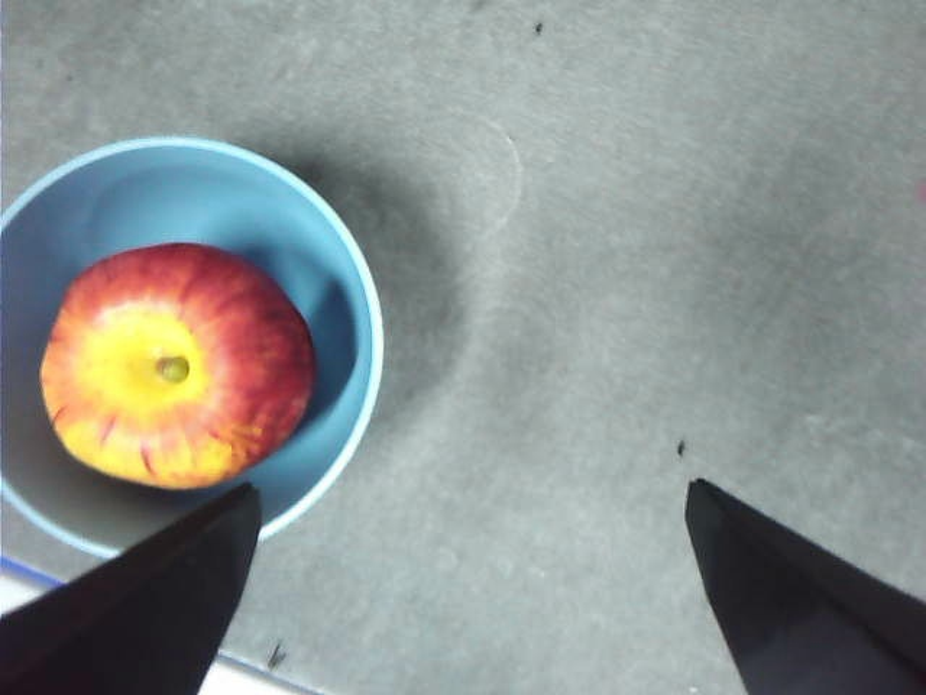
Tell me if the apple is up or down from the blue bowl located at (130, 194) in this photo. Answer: down
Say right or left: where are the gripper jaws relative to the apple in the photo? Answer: right
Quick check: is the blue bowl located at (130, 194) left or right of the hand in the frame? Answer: left
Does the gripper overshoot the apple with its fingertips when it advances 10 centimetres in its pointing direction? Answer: Yes
